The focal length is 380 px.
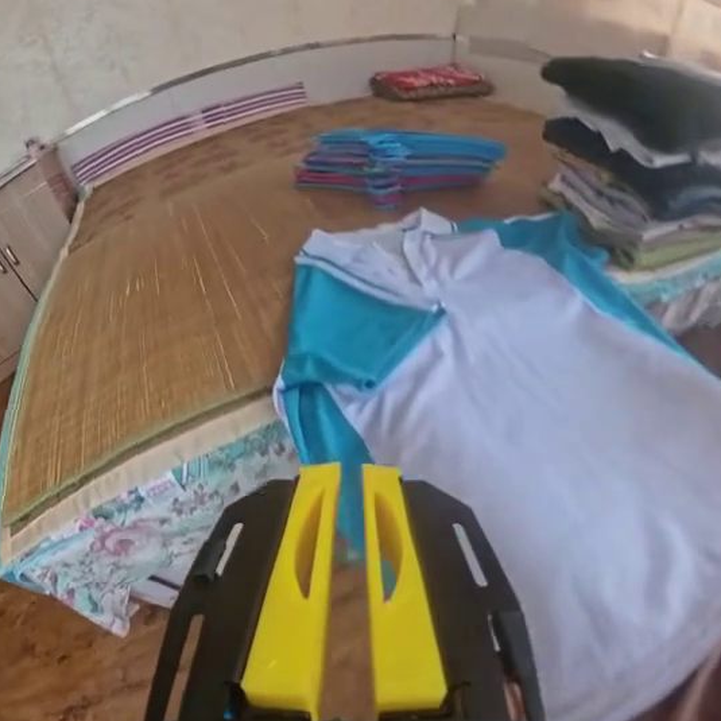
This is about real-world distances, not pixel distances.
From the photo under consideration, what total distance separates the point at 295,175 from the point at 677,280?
1.004 m

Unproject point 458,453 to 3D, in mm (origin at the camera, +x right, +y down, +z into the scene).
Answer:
(101, 91, 370)

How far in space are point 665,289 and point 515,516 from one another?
750mm

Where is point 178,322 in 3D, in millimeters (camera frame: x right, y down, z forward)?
(-321, -80, 645)

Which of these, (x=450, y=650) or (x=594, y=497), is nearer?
(x=450, y=650)

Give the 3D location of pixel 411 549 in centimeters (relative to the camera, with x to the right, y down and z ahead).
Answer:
(1.2, 4.3, 8.0)

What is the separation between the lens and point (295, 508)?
94mm

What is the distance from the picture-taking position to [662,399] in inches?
14.22

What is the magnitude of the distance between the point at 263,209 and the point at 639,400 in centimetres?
91.2

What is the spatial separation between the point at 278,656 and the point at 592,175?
931 mm

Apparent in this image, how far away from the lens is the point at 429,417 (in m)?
0.422

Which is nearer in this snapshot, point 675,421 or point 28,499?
point 675,421

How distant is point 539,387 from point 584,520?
0.646ft

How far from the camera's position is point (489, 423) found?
403 mm

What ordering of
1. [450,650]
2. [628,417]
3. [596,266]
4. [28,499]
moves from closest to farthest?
[450,650]
[628,417]
[28,499]
[596,266]

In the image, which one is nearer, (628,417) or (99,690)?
(628,417)

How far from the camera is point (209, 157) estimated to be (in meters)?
1.543

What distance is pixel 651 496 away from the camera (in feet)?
0.915

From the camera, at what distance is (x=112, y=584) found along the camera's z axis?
523mm

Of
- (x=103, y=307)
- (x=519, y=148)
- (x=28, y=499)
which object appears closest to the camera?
(x=28, y=499)

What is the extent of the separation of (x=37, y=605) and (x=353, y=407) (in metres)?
1.310

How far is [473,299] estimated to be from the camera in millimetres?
569

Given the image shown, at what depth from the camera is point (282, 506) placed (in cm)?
9.4
